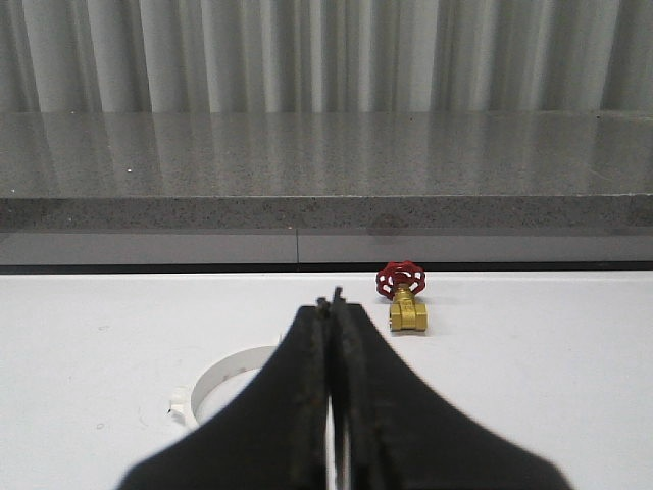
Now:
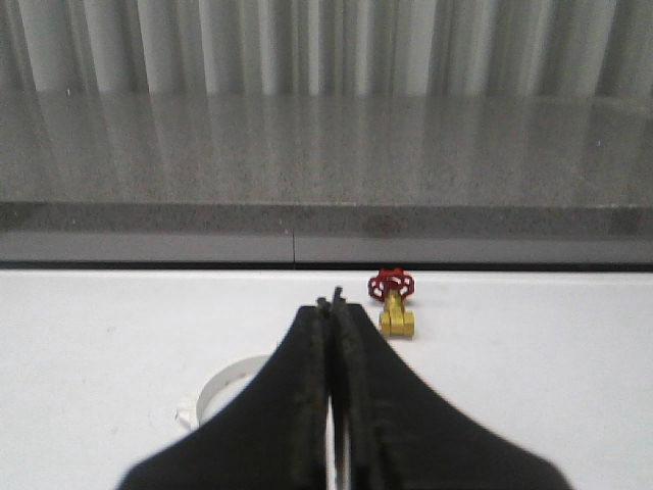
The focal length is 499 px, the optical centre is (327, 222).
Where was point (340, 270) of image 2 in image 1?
[345, 271]
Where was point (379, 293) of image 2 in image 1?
[387, 289]
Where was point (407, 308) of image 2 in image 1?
[418, 303]
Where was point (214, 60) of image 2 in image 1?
[218, 79]
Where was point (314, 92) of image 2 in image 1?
[317, 109]
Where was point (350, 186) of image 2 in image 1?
[355, 182]
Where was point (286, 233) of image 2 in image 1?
[289, 229]
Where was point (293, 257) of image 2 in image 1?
[296, 258]
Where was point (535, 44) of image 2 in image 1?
[537, 57]
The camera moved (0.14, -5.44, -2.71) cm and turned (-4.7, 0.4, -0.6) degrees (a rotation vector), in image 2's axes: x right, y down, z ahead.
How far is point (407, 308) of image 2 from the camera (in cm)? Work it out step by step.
Same point in image 1: (418, 303)
Lens distortion: small
Without the rotation = (418, 303) rotated by (4.7, -0.4, 0.6) degrees = (413, 262)
Parallax in y = 262 - 308 = -46 px
Pixels from centre = 262 - 222 = 40 px
Depth = (focal length * move down - pixels from centre * move ahead) / parallax = (499 * (-5.44) - 40 * (-2.71)) / (-46) = (-2714.56 - (-108.4)) / (-46) = -2606.16 / (-46) = 56.7 cm
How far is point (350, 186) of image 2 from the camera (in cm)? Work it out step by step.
Same point in image 1: (355, 182)
Lens distortion: small
Without the rotation = (355, 182) rotated by (4.7, -0.4, 0.6) degrees = (352, 141)
Parallax in y = 141 - 186 = -45 px
Pixels from centre = 141 - 222 = -81 px
Depth = (focal length * move down - pixels from centre * move ahead) / parallax = (499 * (-5.44) - (-81) * (-2.71)) / (-45) = (-2714.56 - 219.51) / (-45) = -2934.07 / (-45) = 65.2 cm
